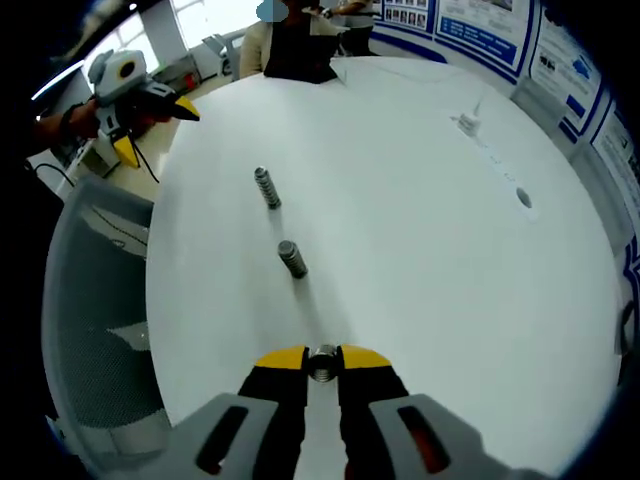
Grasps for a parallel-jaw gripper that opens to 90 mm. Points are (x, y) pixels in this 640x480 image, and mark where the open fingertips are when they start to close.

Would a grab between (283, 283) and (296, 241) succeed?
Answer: Yes

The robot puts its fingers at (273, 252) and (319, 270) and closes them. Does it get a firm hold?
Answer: Yes

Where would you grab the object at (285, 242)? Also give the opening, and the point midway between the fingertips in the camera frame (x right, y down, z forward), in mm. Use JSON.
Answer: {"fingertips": [[276, 273], [313, 252]], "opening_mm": 38, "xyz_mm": [-25, 13, 180]}

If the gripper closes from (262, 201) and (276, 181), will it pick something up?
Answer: Yes

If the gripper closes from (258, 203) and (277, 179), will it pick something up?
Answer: Yes

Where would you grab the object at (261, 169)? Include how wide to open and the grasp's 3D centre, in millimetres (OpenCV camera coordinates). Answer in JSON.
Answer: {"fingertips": [[253, 198], [283, 184]], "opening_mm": 36, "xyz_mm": [-59, -61, 215]}

